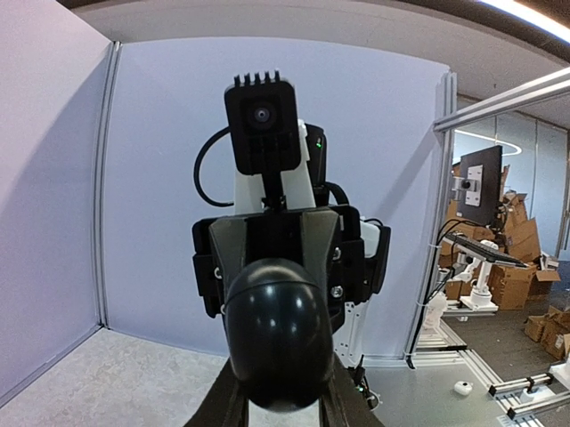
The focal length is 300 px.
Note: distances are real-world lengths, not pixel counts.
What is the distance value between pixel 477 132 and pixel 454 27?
6.139 feet

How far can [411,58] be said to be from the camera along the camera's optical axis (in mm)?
757

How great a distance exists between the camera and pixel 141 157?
0.836 m

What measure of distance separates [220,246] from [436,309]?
117.0 centimetres

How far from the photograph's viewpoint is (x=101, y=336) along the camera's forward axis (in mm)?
777

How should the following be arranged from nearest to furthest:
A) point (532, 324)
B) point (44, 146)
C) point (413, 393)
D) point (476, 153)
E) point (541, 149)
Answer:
point (44, 146) → point (413, 393) → point (476, 153) → point (532, 324) → point (541, 149)

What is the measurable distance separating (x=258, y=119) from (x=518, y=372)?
287.2cm

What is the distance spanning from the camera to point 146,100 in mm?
818

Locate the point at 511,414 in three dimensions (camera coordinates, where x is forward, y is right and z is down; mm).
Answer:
(506, 597, 534)

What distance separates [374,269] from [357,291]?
352 mm

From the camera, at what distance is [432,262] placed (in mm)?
799

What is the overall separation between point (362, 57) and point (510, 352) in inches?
113.60

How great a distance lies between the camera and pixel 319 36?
2576 mm

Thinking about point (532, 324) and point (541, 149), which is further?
point (541, 149)

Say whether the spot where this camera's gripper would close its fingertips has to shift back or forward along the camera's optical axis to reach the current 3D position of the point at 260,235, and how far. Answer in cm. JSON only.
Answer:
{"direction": "forward", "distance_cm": 7.1}

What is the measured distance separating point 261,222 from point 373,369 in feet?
2.742

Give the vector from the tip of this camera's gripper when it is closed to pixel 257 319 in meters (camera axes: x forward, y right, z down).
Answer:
(-0.034, -0.005, -0.030)

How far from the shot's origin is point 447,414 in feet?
1.856

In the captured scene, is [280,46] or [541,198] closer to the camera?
[280,46]

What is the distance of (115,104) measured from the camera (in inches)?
32.45

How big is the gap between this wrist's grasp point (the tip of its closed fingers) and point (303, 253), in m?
0.053

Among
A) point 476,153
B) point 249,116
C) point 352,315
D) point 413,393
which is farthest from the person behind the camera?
point 476,153

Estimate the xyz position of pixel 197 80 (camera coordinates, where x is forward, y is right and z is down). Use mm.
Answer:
(803, -247, -374)

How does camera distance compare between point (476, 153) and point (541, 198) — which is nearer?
point (476, 153)

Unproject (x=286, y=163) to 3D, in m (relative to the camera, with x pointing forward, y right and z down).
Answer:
(0.162, 0.002, -0.025)

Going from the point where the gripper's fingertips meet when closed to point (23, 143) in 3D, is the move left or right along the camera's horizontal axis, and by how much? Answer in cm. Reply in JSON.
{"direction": "left", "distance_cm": 60.2}

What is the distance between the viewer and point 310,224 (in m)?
0.154
